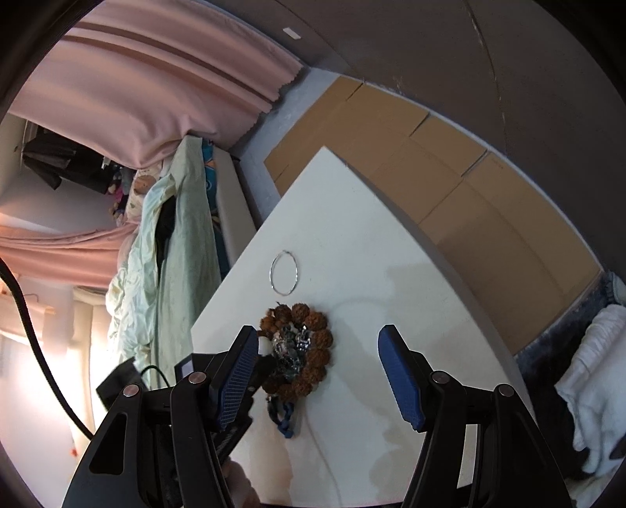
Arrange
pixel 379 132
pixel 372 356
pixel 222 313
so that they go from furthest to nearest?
pixel 379 132 → pixel 222 313 → pixel 372 356

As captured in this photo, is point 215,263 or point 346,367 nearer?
point 346,367

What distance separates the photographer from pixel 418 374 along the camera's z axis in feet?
0.25

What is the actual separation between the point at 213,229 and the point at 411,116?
811mm

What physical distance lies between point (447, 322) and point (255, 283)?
0.24m

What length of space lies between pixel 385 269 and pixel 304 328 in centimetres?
9.2

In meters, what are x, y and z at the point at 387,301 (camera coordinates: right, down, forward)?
(0.056, 0.026, 0.182)

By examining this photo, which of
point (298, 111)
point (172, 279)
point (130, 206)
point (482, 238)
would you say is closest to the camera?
point (482, 238)

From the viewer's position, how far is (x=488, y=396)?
0.06m

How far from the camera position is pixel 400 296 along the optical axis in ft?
0.57

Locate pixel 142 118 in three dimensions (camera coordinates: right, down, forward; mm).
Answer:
(-1039, -902, 945)

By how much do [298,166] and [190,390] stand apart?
109.4 centimetres

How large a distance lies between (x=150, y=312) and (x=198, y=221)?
378 millimetres

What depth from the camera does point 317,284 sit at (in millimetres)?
238

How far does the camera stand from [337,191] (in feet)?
0.78

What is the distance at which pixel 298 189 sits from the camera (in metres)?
0.28

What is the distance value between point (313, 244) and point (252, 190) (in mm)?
1171

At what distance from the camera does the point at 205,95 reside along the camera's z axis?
106.0cm

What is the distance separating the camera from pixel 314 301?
0.24 meters

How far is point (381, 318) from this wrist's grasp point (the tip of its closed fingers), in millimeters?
74

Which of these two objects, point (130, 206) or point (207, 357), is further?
point (130, 206)

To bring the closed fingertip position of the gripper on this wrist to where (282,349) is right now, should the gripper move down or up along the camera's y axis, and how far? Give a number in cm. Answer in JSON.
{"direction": "down", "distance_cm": 4.0}

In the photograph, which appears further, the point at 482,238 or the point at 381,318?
the point at 482,238

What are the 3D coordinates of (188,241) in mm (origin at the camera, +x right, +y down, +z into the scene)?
(-381, -83, 646)

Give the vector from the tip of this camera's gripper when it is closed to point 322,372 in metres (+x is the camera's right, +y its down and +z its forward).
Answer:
(0.005, 0.058, 0.076)

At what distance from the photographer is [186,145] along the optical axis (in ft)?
3.57

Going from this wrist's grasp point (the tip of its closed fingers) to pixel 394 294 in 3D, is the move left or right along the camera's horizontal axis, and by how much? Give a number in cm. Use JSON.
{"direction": "right", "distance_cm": 5.9}
